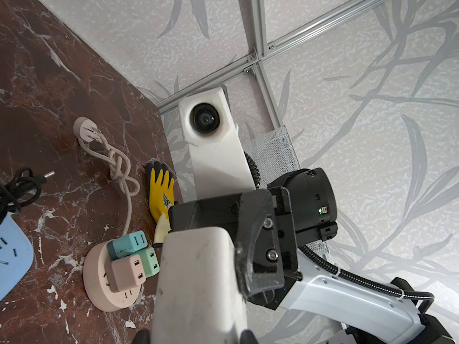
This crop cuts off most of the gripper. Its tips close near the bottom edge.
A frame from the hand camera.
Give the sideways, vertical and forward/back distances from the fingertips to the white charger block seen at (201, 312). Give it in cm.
right: 0.1 cm, then up: 2.3 cm, then back: 0.6 cm
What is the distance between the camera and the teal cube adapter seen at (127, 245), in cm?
34.7 cm
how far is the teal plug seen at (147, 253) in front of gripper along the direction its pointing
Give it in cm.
24.1 cm
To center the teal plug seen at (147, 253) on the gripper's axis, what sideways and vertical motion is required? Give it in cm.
left: 7.9 cm, then down: 14.1 cm
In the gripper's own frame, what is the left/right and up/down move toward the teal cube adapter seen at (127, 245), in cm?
left: 10.1 cm, then down: 11.4 cm
